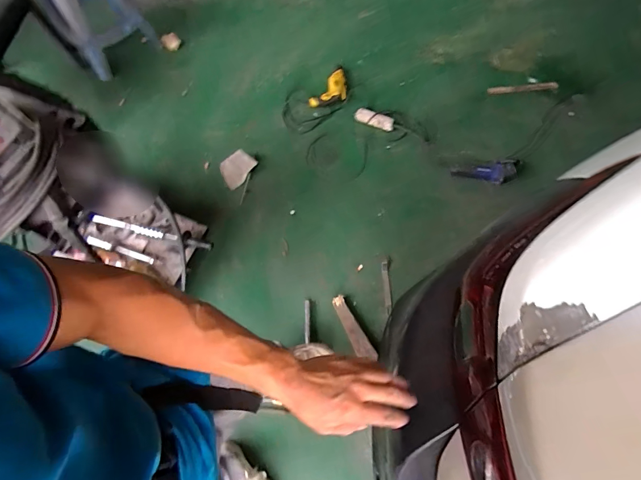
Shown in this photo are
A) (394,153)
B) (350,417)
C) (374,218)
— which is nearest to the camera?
(350,417)

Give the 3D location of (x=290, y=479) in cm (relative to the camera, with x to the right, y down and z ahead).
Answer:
(-9.8, 78.8, 121.7)

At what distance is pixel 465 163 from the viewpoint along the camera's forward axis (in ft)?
5.63

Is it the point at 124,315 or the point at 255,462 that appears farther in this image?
the point at 255,462

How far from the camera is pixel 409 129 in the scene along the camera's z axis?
1.78 meters

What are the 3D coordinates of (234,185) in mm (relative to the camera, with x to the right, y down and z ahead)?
(-393, -252, 1696)

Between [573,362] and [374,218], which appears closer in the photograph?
[573,362]

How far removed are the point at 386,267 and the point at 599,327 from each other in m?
1.09

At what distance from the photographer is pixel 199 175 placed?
1.72 metres

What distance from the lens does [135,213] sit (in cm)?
151.0

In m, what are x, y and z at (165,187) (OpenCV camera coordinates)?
(-0.715, -0.243, 1.706)

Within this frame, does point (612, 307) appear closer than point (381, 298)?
Yes

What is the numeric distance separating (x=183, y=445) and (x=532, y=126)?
6.311ft

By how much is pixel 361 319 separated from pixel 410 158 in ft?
2.63

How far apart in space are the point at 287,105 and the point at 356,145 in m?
0.43

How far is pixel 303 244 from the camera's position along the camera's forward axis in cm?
154.5

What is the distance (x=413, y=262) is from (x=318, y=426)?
1.06 meters

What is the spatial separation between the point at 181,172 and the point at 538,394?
1.69 m

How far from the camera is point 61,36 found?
1.88 meters

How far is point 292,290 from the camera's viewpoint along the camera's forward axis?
1451mm

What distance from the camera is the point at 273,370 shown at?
16.82 inches

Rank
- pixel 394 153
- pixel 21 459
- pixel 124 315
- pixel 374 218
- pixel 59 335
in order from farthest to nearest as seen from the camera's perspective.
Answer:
pixel 394 153
pixel 374 218
pixel 124 315
pixel 59 335
pixel 21 459

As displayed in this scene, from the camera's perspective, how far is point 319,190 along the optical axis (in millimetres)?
1647
